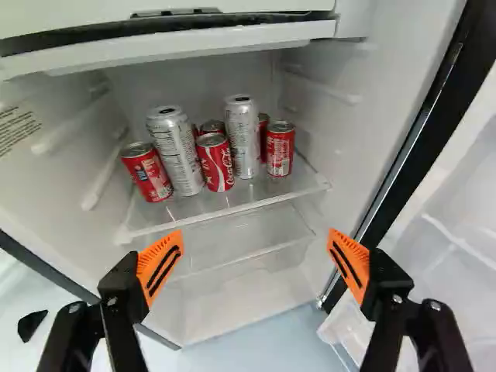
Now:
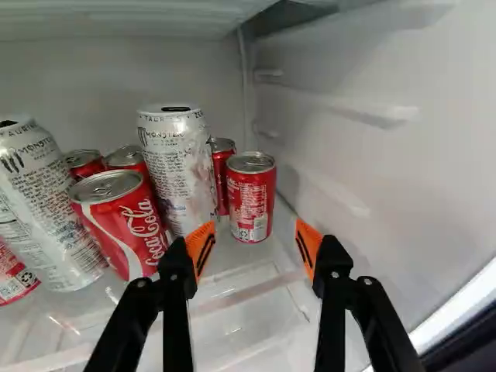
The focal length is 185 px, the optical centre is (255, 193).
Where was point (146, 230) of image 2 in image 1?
[228, 163]
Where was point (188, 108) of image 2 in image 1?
[248, 98]
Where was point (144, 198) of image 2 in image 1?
[228, 146]
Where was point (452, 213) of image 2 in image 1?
[373, 145]
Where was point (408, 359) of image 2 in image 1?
on the gripper
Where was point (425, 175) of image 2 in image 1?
[364, 128]
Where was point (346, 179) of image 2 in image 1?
[334, 135]
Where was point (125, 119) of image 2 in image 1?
[195, 102]
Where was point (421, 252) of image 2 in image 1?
[364, 167]
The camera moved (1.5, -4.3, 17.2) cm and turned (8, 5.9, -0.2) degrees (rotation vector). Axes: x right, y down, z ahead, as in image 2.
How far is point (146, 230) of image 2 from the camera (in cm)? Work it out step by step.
In image 1: (228, 163)
Lens distortion: small
Without the rotation = (228, 163) rotated by (-8, -5.9, 0.2) degrees = (209, 189)
Parallax in x = 209 - 146 = 63 px
Pixels from centre = 209 - 255 = -46 px
Depth = (focal length × move right - pixels from centre × move ahead) / parallax = (185 × 1.5 - (-46) × 17.2) / 63 = (277.5 - (-791.2)) / 63 = 1068.7 / 63 = 17.0 cm
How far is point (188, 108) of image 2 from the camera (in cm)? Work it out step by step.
In image 1: (248, 98)
Lens distortion: small
Without the rotation = (248, 98) rotated by (-8, -5.9, 0.2) degrees = (230, 128)
Parallax in x = 230 - 188 = 42 px
Pixels from centre = 230 - 255 = -25 px
Depth = (focal length × move right - pixels from centre × move ahead) / parallax = (185 × 1.5 - (-25) × 17.2) / 42 = (277.5 - (-430)) / 42 = 707.5 / 42 = 16.8 cm
